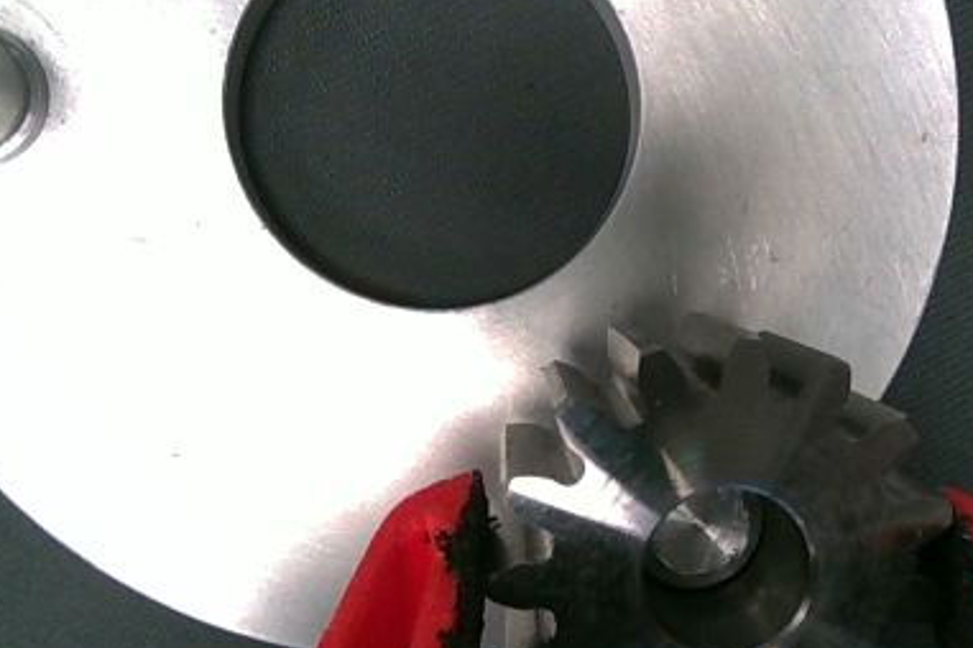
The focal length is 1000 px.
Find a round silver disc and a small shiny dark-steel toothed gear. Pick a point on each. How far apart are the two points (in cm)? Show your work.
Round silver disc: at (200, 414), depth ≈ 11.7 cm
Small shiny dark-steel toothed gear: at (716, 524), depth ≈ 9.0 cm
Offset in the image plane ≈ 5.8 cm
Depth offset = 11.7 - 9.0 = 2.7 cm
Distance = sqrt(offset in the image plane^2 + depth offset^2) = sqrt(5.8^2 + 2.7^2) = 6.4 cm
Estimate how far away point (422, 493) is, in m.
0.094
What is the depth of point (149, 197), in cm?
11.6
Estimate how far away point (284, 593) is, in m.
0.118
